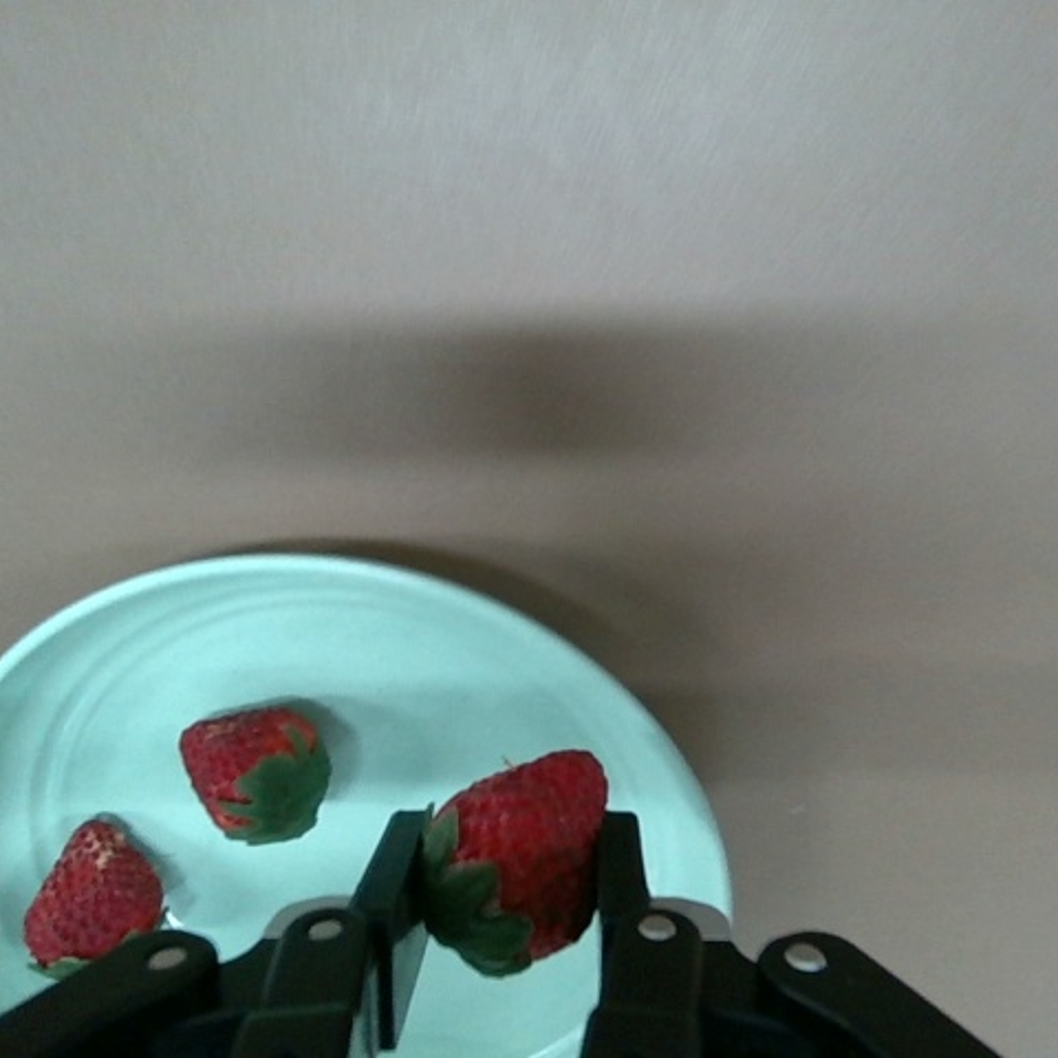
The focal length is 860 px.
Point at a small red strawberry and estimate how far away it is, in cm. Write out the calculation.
Location: (256, 761)
Opposite edges: (242, 711), (279, 840)
Size in the image = sqrt((279 - 242)^2 + (840 - 711)^2) = 134 px
Physical size: about 3.2 cm
Depth = focal length * physical size / size in the image = 860 * 3.2 / 134 = 20.5 cm
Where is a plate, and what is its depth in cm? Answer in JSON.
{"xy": [437, 684], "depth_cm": 21.3}
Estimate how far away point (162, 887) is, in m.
0.232
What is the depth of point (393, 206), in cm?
18.0
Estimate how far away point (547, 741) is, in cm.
21.7
